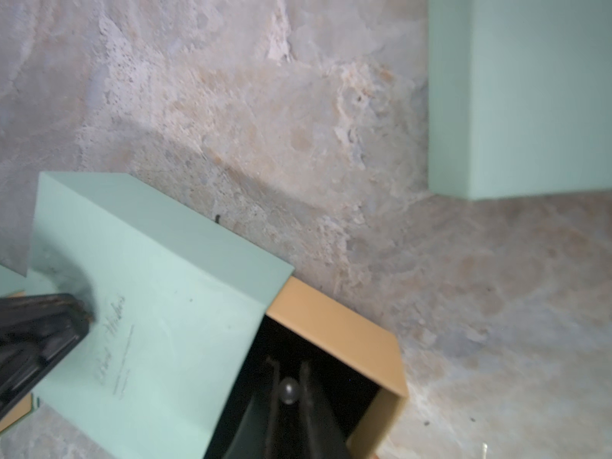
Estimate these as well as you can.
the point at (440, 305) to the point at (294, 54) dist (cm):
10
measured depth of the point at (293, 157) (cm):
10
distance the point at (504, 202) to the point at (179, 374) (cm):
12
the point at (484, 384) distance from lens (cm):
10
camera range to the point at (294, 54) (cm):
10
